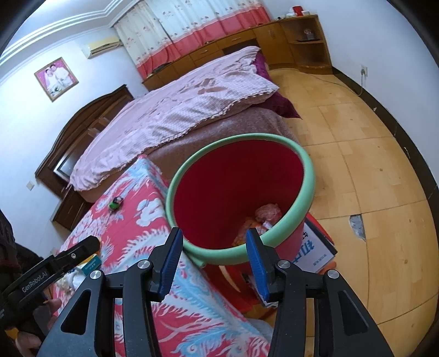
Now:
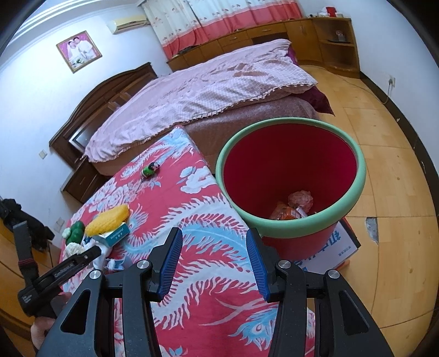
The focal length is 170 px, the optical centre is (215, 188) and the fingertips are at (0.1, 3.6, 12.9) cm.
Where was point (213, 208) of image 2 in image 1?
[157, 241]
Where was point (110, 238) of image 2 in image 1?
[85, 269]
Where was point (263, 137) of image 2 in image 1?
[216, 158]
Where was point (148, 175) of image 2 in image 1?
[114, 208]
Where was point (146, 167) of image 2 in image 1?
[112, 201]
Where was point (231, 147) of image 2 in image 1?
[183, 174]
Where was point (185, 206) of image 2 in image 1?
[138, 238]
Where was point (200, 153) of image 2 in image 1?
[156, 184]
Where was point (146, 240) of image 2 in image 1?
[113, 269]
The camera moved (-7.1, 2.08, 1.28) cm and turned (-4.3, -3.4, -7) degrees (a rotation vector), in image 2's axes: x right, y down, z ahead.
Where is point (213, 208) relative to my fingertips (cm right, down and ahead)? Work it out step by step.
Match in image 1: (157, 241)
Lens distortion: too large to triangulate
Estimated depth ≈ 21.5 cm
Right of the camera ≈ -0.4 cm
Down from the camera ≈ 2.6 cm
Offset = (right, down, depth) - fingertips = (-0.4, 2.6, 21.5) - (0.1, 3.6, 12.9) = (-0.5, -1.0, 8.6) cm
Would closing now pinch that exact spot? no
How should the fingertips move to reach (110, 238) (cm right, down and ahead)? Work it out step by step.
Match in image 1: (85, 269)
Lens distortion: too large to triangulate
Estimated depth ≈ 22.4 cm
Right of the camera ≈ -16.8 cm
Down from the camera ≈ 8.0 cm
Offset = (right, down, depth) - fingertips = (-16.8, 8.0, 22.4) - (0.1, 3.6, 12.9) = (-16.9, 4.4, 9.5) cm
Would closing now pinch that exact spot? no
